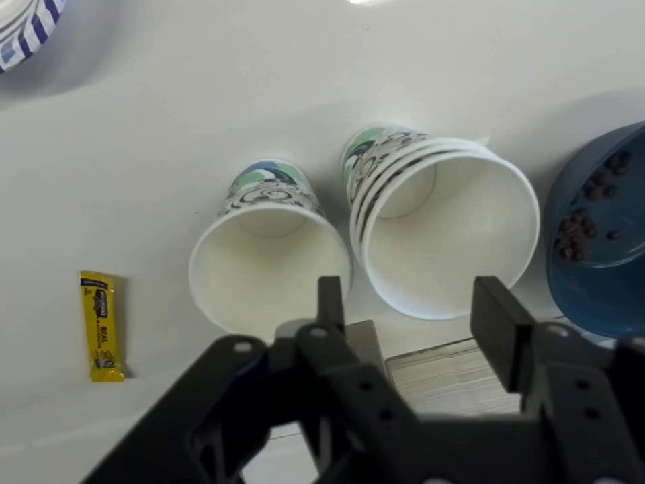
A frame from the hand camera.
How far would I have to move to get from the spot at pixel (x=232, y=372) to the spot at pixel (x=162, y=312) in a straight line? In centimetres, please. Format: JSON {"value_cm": 32.5}
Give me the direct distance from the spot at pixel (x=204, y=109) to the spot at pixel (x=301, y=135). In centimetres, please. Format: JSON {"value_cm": 6.8}
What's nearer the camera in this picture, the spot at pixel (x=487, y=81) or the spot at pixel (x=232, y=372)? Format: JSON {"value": "spot at pixel (x=232, y=372)"}
